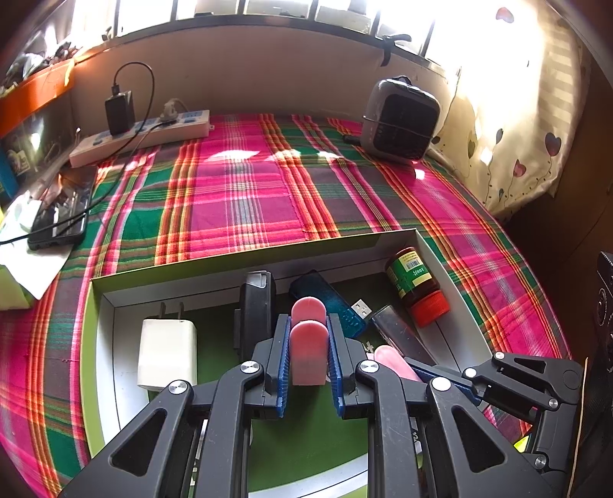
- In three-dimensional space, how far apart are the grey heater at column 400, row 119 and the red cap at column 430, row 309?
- I get 11.3 inches.
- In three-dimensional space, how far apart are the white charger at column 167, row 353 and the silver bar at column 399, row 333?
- I get 5.6 inches.
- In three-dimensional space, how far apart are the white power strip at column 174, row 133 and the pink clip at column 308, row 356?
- I get 13.7 inches.
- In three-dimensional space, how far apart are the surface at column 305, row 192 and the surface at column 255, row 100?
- I get 12.5 inches.
